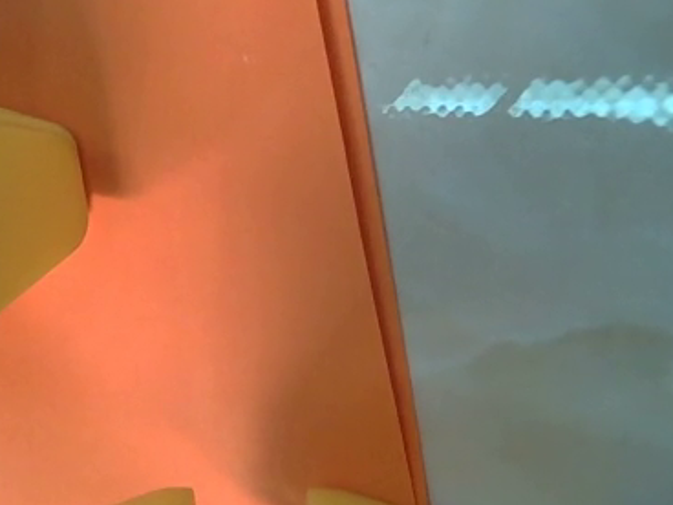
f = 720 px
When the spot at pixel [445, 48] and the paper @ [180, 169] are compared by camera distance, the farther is the paper @ [180, 169].
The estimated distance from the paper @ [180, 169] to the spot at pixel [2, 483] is 90 millimetres.
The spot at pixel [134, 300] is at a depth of 105 millimetres.
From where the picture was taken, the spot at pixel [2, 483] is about 141 millimetres away.
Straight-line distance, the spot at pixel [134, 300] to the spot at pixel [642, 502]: 70 millimetres.
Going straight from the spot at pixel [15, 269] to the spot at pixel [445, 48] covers 56 millimetres.
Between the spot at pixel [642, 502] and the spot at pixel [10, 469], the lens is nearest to the spot at pixel [642, 502].
